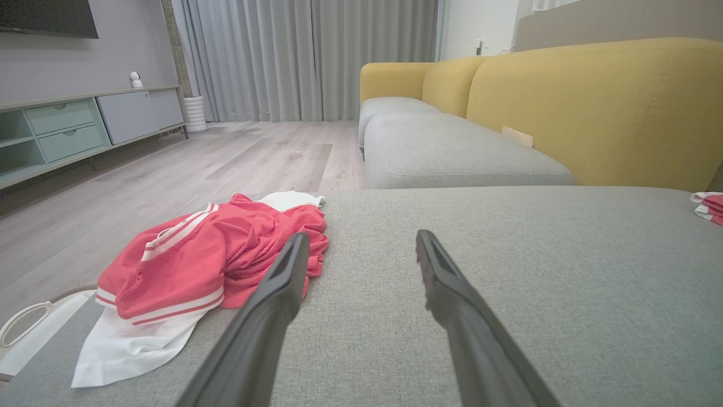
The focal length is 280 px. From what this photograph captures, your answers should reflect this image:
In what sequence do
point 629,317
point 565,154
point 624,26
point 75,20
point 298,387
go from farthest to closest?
1. point 75,20
2. point 624,26
3. point 565,154
4. point 629,317
5. point 298,387

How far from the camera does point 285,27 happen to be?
10.939 ft

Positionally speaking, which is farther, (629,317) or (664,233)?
(664,233)

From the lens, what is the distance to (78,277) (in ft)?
2.912

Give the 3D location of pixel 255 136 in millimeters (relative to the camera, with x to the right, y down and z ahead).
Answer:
(-1105, -825, 2875)

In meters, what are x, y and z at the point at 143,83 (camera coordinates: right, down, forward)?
(-2.139, -1.295, 2.616)

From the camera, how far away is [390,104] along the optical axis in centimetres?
213.1

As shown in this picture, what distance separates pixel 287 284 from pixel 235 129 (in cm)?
363.0

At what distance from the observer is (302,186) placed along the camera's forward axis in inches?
63.00

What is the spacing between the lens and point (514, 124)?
1.139m

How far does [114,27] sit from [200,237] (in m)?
3.256

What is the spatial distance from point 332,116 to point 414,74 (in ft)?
4.682

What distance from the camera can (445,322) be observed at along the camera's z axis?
0.260 ft

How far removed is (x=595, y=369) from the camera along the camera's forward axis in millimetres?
209

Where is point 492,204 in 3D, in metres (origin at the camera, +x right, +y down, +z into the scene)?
(0.213, -0.018, 0.447)

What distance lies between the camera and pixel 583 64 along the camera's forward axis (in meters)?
0.794

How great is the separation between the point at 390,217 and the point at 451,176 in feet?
1.291

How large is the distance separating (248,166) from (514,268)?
6.364ft

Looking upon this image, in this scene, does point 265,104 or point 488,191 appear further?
point 265,104

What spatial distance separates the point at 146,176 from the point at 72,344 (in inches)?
77.69

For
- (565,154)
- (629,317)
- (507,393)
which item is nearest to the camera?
(507,393)

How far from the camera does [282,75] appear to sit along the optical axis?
11.682 ft

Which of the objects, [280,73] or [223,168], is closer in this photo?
[223,168]
